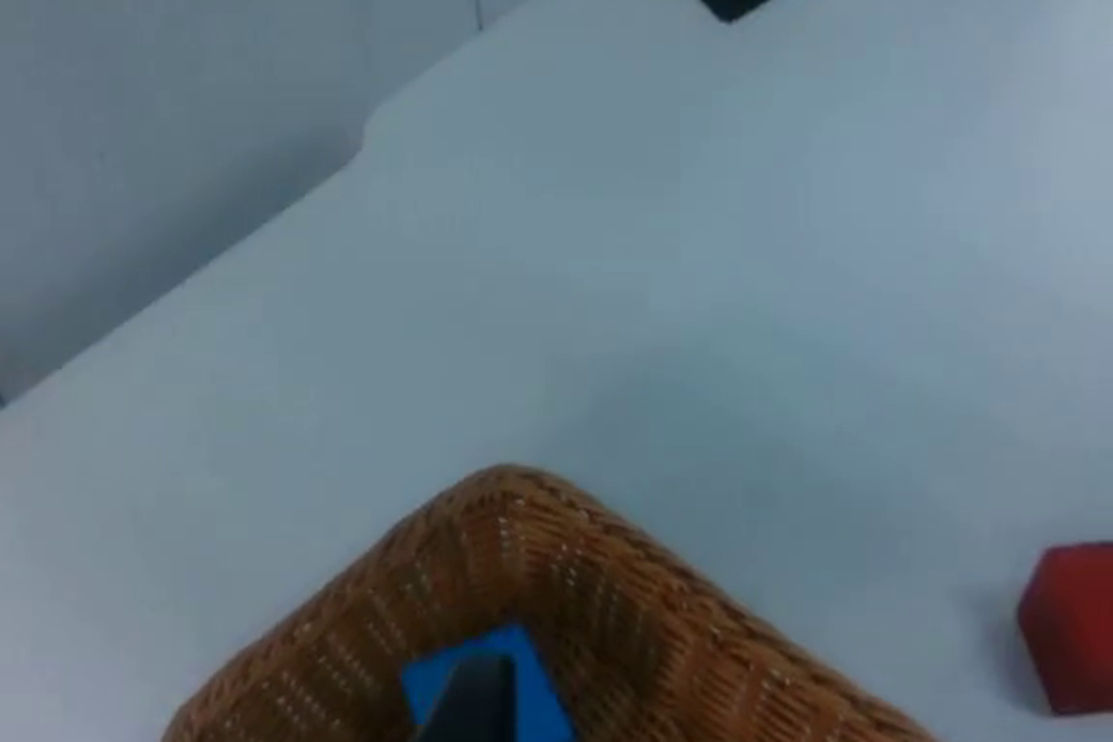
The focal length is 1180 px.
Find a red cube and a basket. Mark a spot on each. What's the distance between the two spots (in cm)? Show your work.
Red cube: at (1067, 598), depth ≈ 44.9 cm
Basket: at (723, 741), depth ≈ 45.5 cm
Gap in the image plane ≈ 13.9 cm
Depth gap = 45.5 - 44.9 = 0.6 cm
Total distance = sqrt(gap in the image plane^2 + depth gap^2) = sqrt(13.9^2 + 0.6^2) = 13.9 cm
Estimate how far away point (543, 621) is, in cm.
50.3
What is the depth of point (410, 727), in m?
0.48
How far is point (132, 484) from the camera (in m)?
0.59
